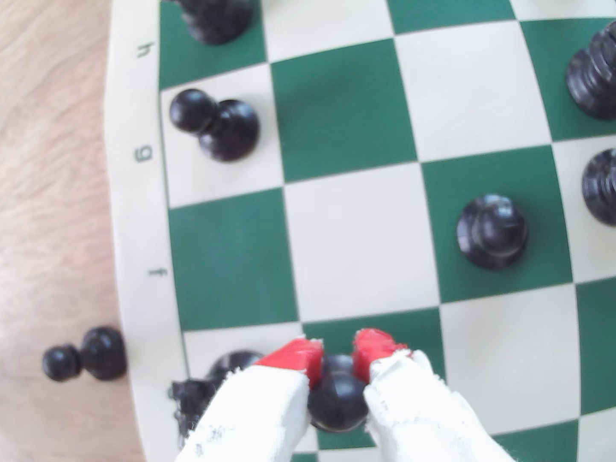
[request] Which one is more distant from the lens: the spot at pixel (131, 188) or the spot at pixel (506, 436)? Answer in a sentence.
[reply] Between the spot at pixel (131, 188) and the spot at pixel (506, 436), the object deeper in the scene is the spot at pixel (131, 188).
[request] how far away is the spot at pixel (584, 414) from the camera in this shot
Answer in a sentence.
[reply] From the viewpoint of this photo, the spot at pixel (584, 414) is 4.7 inches away.
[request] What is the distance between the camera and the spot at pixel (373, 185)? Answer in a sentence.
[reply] The depth at the spot at pixel (373, 185) is 5.5 inches.
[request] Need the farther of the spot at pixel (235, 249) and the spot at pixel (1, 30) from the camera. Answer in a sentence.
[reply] Seen from the camera, of the spot at pixel (235, 249) and the spot at pixel (1, 30) the further one is the spot at pixel (1, 30).
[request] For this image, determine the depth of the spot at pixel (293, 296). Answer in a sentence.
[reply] Seen from the camera, the spot at pixel (293, 296) lies at a depth of 5.7 inches.
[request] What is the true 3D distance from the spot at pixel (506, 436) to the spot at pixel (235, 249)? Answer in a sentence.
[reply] The spot at pixel (506, 436) and the spot at pixel (235, 249) are 3.7 inches apart.
